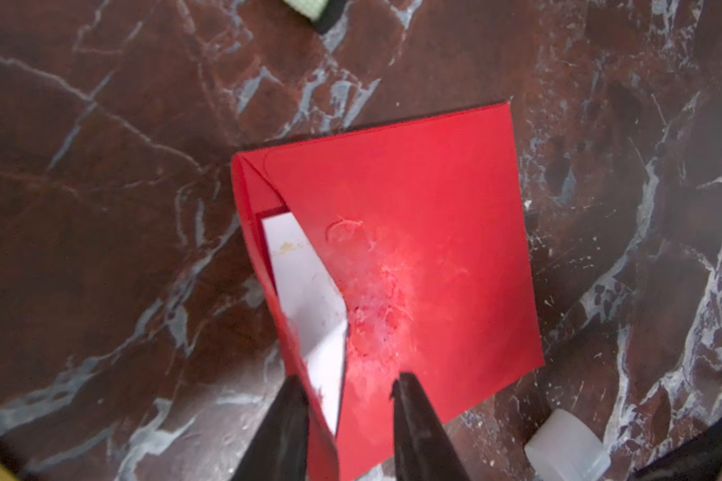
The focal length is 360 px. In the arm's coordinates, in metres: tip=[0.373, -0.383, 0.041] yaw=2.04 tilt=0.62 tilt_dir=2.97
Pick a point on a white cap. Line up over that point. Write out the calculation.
White cap: pixel (566, 453)
Where the gripper would land: (327, 361)
Gap right in the image ~ 0.099 m
Gap up in the image ~ -0.049 m
Image right, in the arm's axes = (cos(yaw), sin(yaw)) = (cos(2.04), sin(2.04)) = (-0.452, 0.892)
Image up, in the arm's axes = (-sin(yaw), cos(yaw)) = (-0.892, -0.452)
Move = gap right * image right + gap up * image up = 0.099 * (-0.452, 0.892) + (-0.049) * (-0.892, -0.452) = (-0.001, 0.110) m
Goal = tip + move = (0.373, -0.383) + (-0.001, 0.110) = (0.372, -0.273) m
Length of the move = sqrt((-0.001)**2 + 0.110**2) = 0.110 m
Lined up already (within 0.02 m)? 0.110 >= 0.02, so no
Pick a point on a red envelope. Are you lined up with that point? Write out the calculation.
Red envelope: pixel (401, 198)
Where the gripper would land: (327, 361)
Gap right in the image ~ 0.029 m
Gap up in the image ~ 0.048 m
Image right, in the arm's axes = (cos(yaw), sin(yaw)) = (cos(2.04), sin(2.04)) = (-0.452, 0.892)
Image up, in the arm's axes = (-sin(yaw), cos(yaw)) = (-0.892, -0.452)
Move = gap right * image right + gap up * image up = 0.029 * (-0.452, 0.892) + 0.048 * (-0.892, -0.452) = (-0.056, 0.004) m
Goal = tip + move = (0.373, -0.383) + (-0.056, 0.004) = (0.317, -0.379) m
Length of the move = sqrt((-0.056)**2 + 0.004**2) = 0.056 m
Lined up (within 0.02 m)? 0.056 >= 0.02, so no
